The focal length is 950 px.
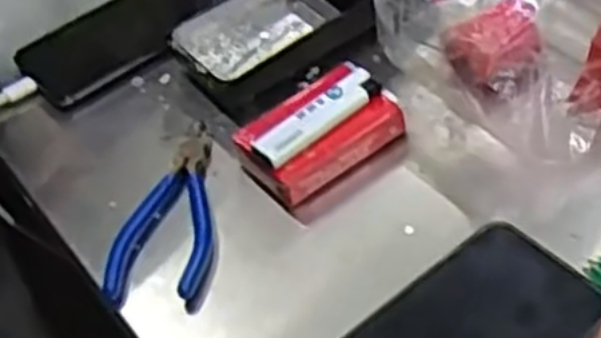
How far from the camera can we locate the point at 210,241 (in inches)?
20.09

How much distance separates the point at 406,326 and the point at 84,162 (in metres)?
0.26

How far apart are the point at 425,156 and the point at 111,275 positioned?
182 millimetres

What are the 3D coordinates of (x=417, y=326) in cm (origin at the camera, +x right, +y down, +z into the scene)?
(5.4, 7.3, 44.2)

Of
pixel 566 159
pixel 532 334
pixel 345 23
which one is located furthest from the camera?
pixel 345 23

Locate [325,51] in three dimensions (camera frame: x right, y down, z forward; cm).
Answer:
(1.6, -7.4, 59.8)

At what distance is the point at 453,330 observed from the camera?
0.43m

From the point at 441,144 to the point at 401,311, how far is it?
12.0cm

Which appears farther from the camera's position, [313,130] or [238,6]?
[238,6]

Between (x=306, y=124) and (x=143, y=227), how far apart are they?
4.15 inches

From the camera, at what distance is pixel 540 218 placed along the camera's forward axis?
48.8 cm

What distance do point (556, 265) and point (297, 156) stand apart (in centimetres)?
14.9

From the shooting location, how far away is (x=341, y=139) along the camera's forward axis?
0.52m

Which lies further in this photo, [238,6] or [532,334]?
[238,6]

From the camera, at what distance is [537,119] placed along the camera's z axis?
0.48 meters

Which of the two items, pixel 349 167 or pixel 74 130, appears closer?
pixel 349 167

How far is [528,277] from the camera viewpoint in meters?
0.44

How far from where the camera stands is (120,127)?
0.61 metres

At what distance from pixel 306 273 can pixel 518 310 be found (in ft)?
0.39

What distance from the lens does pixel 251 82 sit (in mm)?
583

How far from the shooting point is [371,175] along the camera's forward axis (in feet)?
1.75

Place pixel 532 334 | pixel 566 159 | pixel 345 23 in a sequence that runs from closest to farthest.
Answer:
1. pixel 532 334
2. pixel 566 159
3. pixel 345 23

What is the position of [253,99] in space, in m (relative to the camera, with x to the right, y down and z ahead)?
(-0.029, -0.043, 0.590)
